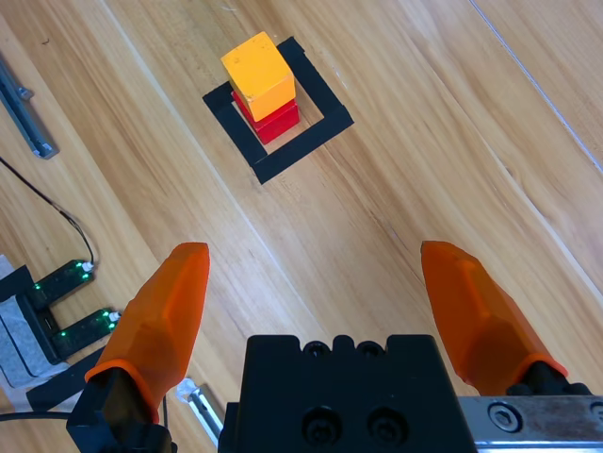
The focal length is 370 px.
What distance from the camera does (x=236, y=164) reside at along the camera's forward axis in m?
0.34

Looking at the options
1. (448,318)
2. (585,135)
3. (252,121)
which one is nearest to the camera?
(448,318)

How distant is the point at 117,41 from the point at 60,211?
173 mm

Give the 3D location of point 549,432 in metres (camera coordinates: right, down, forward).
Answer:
(0.049, 0.039, 0.072)

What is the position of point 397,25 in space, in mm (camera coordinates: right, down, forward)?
(89, -194, 341)

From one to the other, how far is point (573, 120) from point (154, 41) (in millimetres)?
395

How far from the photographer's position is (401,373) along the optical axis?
0.07 meters

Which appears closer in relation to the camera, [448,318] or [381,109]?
[448,318]

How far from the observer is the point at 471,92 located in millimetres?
334

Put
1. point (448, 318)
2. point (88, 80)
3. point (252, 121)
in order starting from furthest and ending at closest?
point (88, 80) > point (252, 121) > point (448, 318)

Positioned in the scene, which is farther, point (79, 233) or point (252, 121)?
point (79, 233)

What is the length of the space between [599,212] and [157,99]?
0.41 metres

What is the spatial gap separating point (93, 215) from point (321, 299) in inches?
8.95

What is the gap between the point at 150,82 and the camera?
1.150 feet

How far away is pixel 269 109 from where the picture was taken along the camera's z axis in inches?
11.48

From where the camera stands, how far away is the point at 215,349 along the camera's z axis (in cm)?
33.3

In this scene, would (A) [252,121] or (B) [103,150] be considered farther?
(B) [103,150]

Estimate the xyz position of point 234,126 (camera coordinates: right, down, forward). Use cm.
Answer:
(-6.3, -10.0, 34.4)

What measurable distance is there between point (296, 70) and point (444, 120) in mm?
144

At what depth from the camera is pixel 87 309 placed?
34.0 centimetres

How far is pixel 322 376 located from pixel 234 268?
0.27 metres

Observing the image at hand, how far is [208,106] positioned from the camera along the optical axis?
0.35m

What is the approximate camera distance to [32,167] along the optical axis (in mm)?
351
